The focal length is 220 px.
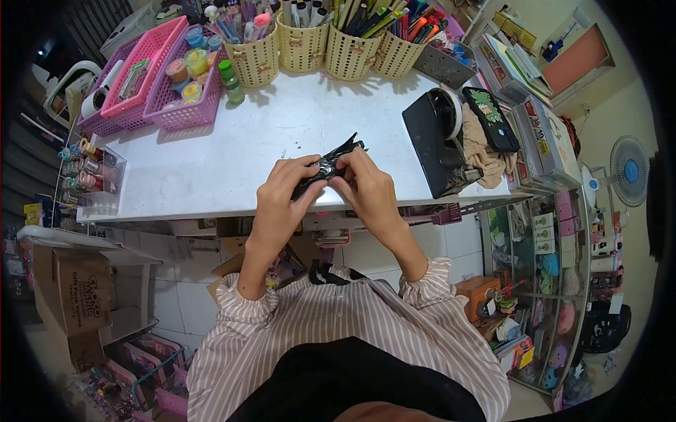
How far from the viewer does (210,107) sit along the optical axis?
0.266 metres

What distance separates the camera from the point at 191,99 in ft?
0.830

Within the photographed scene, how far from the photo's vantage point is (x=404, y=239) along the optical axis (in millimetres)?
282

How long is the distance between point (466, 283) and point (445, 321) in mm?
1417

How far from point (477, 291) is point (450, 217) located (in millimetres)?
822

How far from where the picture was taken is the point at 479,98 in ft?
1.095

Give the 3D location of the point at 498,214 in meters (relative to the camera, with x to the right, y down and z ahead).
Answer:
(1.250, 0.059, 1.285)

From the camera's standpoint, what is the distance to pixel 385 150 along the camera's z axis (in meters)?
0.320

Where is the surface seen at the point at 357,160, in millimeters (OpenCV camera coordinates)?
(28, -53, 245)

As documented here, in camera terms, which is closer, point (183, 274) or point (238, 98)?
point (238, 98)

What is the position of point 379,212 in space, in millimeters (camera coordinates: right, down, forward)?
(56, 7, 256)

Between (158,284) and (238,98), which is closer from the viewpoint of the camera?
(238,98)

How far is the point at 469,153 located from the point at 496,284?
1533 millimetres

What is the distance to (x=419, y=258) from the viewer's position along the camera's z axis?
296mm

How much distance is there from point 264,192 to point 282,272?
0.984 m

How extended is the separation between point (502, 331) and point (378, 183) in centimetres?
146.2

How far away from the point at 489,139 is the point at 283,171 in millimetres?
358

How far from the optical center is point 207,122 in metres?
0.281

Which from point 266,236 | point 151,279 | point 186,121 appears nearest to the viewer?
point 266,236

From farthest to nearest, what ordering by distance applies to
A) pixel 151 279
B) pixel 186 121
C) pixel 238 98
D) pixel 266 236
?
pixel 151 279
pixel 238 98
pixel 186 121
pixel 266 236

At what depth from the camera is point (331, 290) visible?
455 mm

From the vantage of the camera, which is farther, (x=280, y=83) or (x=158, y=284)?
(x=158, y=284)

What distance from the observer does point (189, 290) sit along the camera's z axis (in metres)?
1.130
